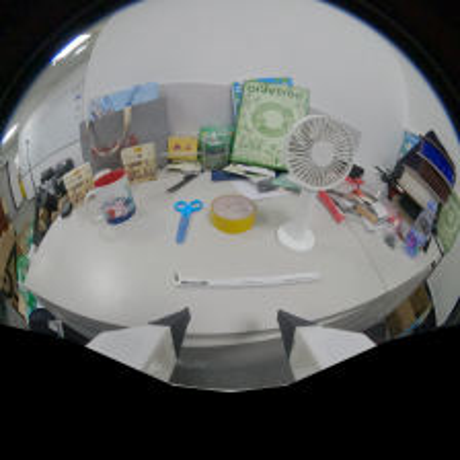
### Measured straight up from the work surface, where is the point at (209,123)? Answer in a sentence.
Measured up from the work surface, the point at (209,123) is at 13.6 cm.

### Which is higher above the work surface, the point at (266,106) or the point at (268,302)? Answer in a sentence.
The one that's higher is the point at (266,106).

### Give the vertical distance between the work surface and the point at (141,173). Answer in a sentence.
Relative to the work surface, the height of the point at (141,173) is 3.2 cm.

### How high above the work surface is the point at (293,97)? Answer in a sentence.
Relative to the work surface, the height of the point at (293,97) is 25.4 cm.

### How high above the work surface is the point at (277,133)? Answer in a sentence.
The point at (277,133) is 13.0 cm above the work surface.

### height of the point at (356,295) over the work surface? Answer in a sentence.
Relative to the work surface, the height of the point at (356,295) is 0.0 cm.

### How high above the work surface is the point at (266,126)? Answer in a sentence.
The point at (266,126) is 14.6 cm above the work surface.

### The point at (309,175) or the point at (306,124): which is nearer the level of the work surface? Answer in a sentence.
Of the point at (309,175) and the point at (306,124), the point at (309,175) is lower.

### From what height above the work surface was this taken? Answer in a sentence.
The lens's height over the work surface is 21.5 cm.

